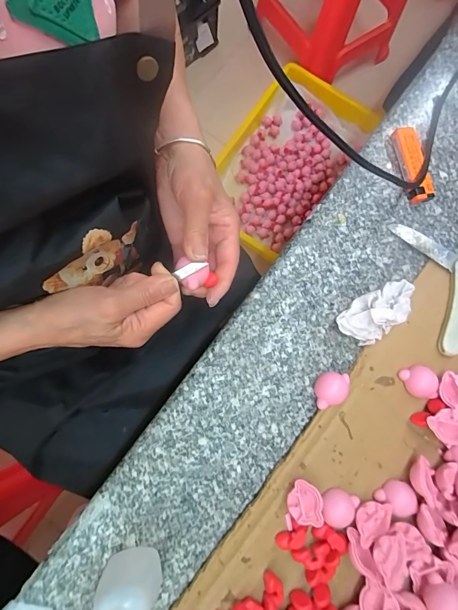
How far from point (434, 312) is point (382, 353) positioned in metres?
0.067

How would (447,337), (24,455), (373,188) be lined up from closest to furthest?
1. (447,337)
2. (373,188)
3. (24,455)

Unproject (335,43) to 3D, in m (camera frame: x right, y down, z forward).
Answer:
(0.337, -0.833, 1.085)

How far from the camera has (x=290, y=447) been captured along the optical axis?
306mm

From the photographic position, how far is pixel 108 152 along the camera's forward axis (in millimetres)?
215

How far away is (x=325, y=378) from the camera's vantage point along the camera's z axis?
312 mm

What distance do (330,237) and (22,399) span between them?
36.4cm

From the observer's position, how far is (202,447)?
0.993 ft

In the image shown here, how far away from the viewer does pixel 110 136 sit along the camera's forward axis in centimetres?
21.2

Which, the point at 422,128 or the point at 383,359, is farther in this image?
the point at 422,128

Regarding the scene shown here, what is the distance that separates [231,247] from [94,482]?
1.041 feet

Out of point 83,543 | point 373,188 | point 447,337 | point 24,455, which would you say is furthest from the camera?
point 24,455

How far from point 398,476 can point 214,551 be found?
171 mm

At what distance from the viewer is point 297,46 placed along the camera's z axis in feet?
3.717

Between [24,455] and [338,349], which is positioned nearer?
[338,349]

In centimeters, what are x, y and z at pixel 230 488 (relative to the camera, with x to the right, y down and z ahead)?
(0.1, 16.0, 29.7)

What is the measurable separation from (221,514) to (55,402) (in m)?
0.208

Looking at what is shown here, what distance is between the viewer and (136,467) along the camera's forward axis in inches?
11.64

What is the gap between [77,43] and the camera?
181 mm

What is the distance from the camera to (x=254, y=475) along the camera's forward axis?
0.987 feet

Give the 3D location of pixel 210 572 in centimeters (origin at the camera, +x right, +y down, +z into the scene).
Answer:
(-1.5, 21.8, 27.7)

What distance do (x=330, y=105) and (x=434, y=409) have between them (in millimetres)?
1188

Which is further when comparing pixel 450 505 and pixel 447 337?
pixel 447 337
